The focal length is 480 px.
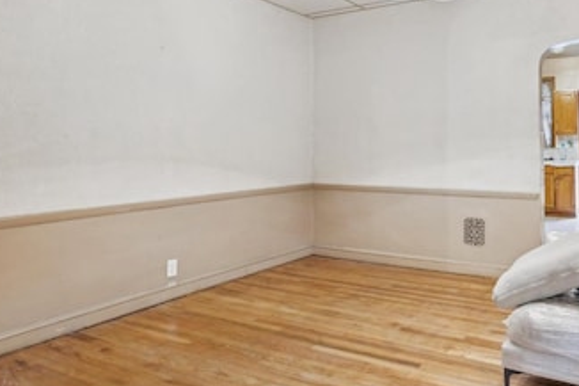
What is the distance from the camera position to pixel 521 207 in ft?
13.2

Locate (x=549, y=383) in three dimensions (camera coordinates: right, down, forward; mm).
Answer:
(1298, 955, 2236)

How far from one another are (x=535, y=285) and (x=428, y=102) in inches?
114

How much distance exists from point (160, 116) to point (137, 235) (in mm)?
927

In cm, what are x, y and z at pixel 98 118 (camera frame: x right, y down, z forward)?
(-127, -54, 371)

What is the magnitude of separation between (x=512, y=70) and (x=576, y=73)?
4.71 m

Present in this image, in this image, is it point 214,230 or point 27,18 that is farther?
point 214,230

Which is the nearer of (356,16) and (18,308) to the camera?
(18,308)

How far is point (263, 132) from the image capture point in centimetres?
490

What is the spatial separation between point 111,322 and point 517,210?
11.0 feet

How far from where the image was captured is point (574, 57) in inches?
292

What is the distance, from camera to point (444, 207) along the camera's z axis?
452 cm

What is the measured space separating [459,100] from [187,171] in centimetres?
254

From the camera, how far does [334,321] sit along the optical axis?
341cm

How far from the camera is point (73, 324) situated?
11.9ft

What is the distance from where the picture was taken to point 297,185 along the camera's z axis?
529 centimetres

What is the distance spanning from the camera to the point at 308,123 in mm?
5437

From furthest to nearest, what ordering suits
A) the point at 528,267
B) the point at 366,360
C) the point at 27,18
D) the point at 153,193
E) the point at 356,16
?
the point at 356,16 > the point at 153,193 > the point at 27,18 > the point at 366,360 > the point at 528,267

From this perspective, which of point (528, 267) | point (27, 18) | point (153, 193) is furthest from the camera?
point (153, 193)

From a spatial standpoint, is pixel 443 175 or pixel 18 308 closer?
pixel 18 308

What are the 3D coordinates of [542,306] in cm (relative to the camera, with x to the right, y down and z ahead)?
(116, 53, 203)

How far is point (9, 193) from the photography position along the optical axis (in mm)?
3333

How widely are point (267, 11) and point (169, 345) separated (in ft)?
10.6
